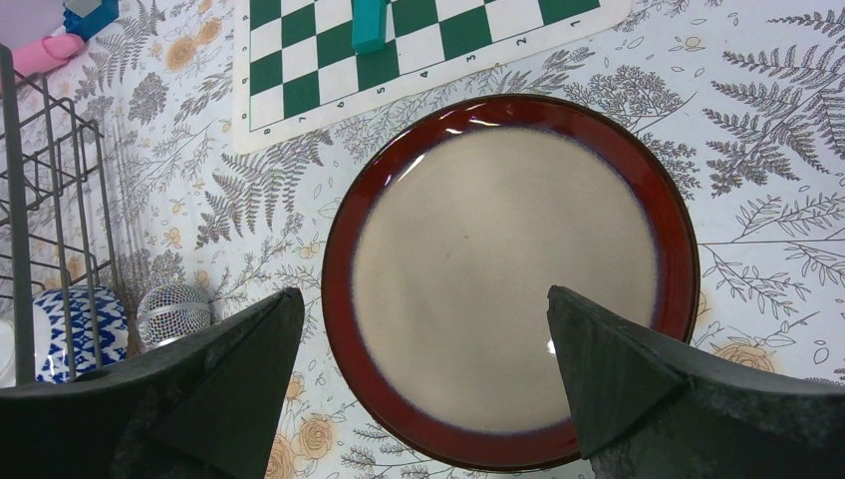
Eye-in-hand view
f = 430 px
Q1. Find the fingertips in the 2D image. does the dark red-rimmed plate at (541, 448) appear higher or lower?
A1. The dark red-rimmed plate at (541, 448) is lower in the 2D image.

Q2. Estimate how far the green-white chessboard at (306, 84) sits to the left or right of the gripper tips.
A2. Roughly 10.4 cm to the left for the green-white chessboard at (306, 84).

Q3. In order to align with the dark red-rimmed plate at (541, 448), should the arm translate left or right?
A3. Right for the dark red-rimmed plate at (541, 448).

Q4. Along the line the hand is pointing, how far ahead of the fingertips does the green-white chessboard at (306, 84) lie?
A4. About 26.3 cm, forward only.

